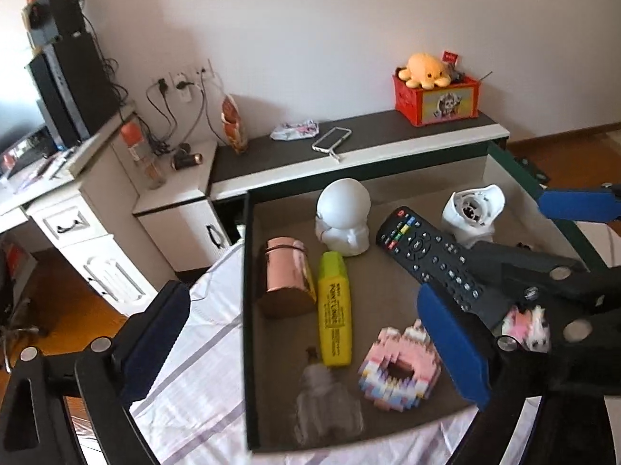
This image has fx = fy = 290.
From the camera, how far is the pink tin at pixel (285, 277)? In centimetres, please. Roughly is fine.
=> 21cm
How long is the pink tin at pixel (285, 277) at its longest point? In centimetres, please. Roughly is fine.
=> 7cm
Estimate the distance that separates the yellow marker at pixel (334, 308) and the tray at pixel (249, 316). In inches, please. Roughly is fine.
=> 3in
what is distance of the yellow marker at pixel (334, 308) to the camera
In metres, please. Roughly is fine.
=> 0.21m
